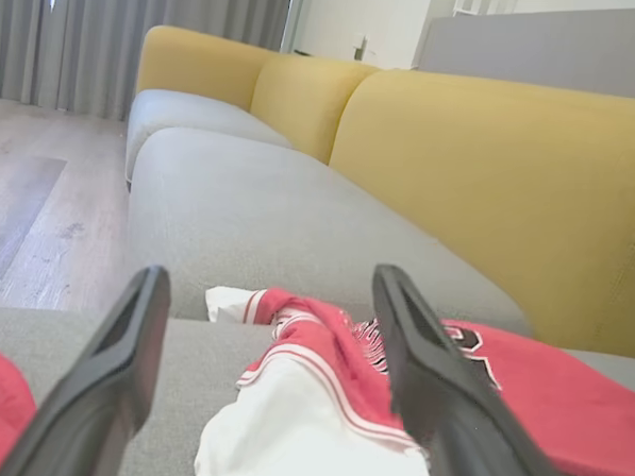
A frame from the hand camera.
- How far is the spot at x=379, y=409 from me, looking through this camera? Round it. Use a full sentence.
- The camera sees the spot at x=379, y=409 at a depth of 13 in.
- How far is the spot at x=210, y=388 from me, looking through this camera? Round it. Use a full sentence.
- The camera sees the spot at x=210, y=388 at a depth of 13 in.
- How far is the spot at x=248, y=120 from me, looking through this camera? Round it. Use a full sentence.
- The camera sees the spot at x=248, y=120 at a depth of 82 in.
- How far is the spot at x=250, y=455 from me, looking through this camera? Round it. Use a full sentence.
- The camera sees the spot at x=250, y=455 at a depth of 10 in.
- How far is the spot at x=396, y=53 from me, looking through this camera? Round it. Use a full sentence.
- The camera sees the spot at x=396, y=53 at a depth of 81 in.
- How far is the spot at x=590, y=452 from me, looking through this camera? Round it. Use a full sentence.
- The camera sees the spot at x=590, y=452 at a depth of 15 in.
